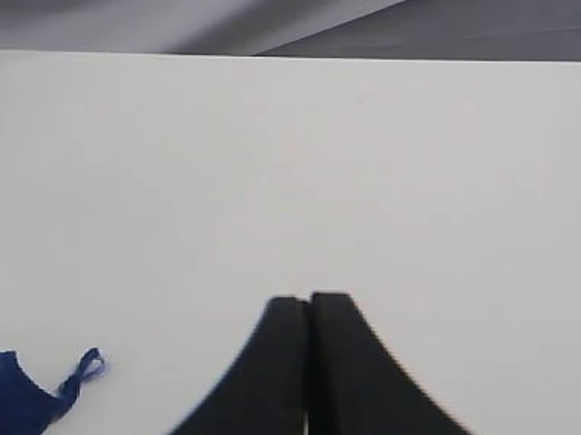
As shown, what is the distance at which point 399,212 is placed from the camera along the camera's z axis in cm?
46.6

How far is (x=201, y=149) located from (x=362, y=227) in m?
0.158

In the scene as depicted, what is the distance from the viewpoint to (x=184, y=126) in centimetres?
58.8

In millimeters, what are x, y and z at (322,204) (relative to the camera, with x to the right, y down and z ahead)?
(21, -8, 483)

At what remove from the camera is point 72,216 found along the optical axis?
0.496 m

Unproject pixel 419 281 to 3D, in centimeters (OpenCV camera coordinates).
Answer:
(7.0, 3.5, 41.2)

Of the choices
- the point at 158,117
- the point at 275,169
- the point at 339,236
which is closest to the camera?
the point at 339,236

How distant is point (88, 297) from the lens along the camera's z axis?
0.426 meters

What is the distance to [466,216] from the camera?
45.7 cm

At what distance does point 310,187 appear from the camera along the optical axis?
0.499 metres

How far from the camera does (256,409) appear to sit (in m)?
0.083

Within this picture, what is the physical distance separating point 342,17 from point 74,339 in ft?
2.562

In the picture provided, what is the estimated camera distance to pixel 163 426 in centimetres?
34.2

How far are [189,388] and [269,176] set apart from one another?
0.624 feet

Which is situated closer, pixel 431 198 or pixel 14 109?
pixel 431 198

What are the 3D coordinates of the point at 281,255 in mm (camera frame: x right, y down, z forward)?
(-5, 22, 444)

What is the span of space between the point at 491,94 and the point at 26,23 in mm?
748

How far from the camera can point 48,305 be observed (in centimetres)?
42.4

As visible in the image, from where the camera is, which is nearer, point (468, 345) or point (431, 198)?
point (468, 345)

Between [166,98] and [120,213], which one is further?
[166,98]

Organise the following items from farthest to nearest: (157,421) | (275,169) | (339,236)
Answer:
(275,169)
(339,236)
(157,421)

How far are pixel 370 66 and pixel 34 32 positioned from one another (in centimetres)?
63.3

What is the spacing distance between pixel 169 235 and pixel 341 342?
376 mm
